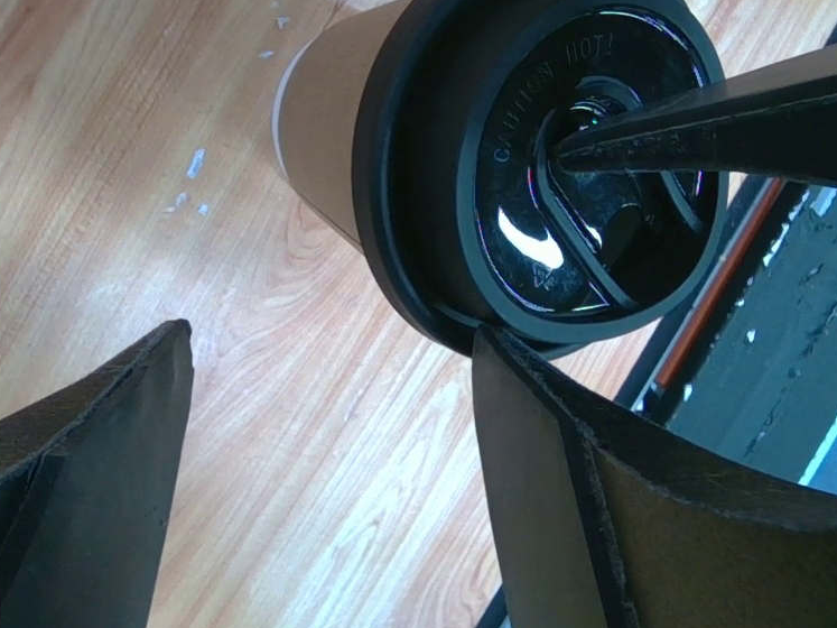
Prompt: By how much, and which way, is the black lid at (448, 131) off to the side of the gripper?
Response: 21 mm right.

